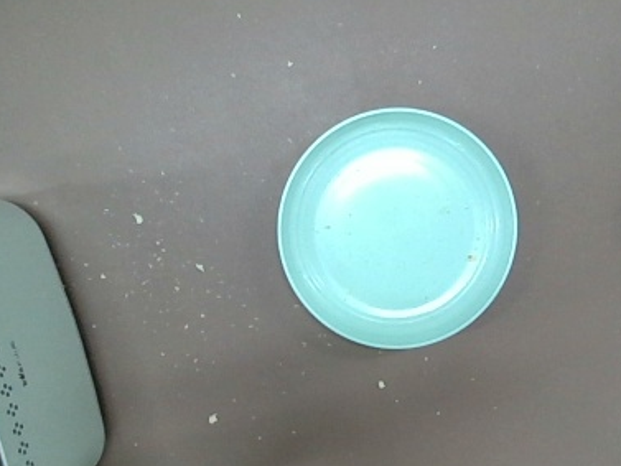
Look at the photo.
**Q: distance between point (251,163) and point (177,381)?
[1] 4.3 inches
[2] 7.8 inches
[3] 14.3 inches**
2

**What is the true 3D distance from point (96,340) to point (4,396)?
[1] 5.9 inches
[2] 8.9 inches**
1

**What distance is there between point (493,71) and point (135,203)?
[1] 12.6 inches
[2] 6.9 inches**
1

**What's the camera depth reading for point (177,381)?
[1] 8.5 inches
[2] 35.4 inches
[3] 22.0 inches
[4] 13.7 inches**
3

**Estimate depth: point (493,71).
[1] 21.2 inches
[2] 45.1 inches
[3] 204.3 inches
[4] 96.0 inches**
1

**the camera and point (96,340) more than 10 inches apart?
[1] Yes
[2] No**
1

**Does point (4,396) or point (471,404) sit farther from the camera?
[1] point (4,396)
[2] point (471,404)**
2

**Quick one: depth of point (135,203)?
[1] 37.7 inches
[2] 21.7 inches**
2

